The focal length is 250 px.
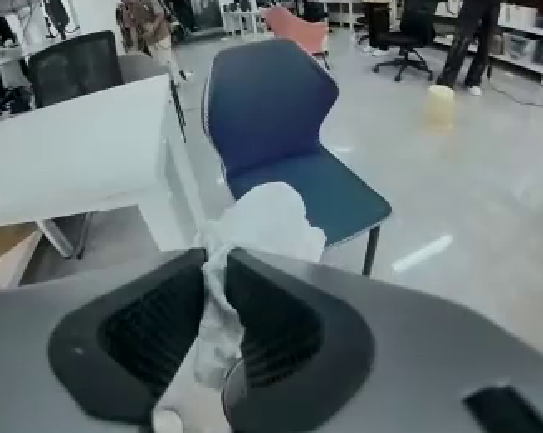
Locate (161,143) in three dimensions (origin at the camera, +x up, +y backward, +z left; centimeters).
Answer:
(12.7, -41.7, 20.1)

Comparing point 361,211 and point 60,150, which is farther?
point 361,211

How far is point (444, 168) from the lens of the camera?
1.403 meters

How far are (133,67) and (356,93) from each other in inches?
78.37

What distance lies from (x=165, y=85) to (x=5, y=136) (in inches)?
21.48

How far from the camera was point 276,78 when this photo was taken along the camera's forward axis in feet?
2.277

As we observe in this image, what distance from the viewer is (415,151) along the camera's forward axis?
60.08 inches

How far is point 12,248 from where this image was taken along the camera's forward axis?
2.884ft

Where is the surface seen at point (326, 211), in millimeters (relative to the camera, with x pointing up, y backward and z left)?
(11, -697, -146)

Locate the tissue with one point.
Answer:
[261, 218]

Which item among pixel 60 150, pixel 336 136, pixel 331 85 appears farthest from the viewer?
pixel 336 136

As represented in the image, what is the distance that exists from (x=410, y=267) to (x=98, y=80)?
1581 mm

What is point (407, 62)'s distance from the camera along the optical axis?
237.0cm

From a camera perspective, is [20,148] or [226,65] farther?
[226,65]

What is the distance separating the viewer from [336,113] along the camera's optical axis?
1.950 meters

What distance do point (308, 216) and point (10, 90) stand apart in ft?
6.375

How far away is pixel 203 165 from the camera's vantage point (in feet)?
5.223

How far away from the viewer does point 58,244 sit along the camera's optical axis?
1017 millimetres
